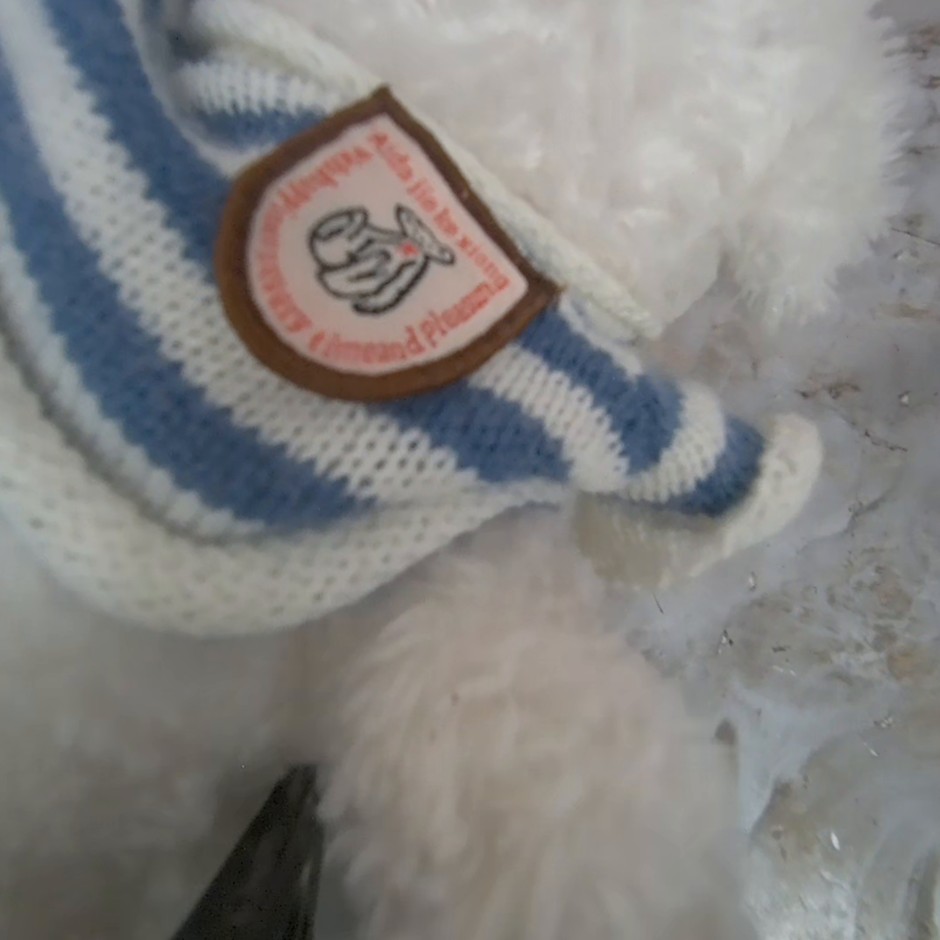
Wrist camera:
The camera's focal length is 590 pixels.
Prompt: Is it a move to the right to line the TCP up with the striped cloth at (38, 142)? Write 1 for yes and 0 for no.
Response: 0

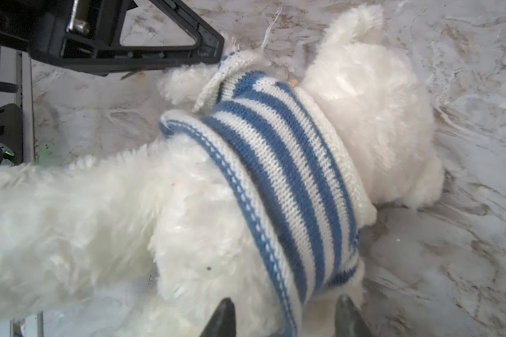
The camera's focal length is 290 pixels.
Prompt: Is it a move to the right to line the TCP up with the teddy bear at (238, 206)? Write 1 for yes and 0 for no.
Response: 0

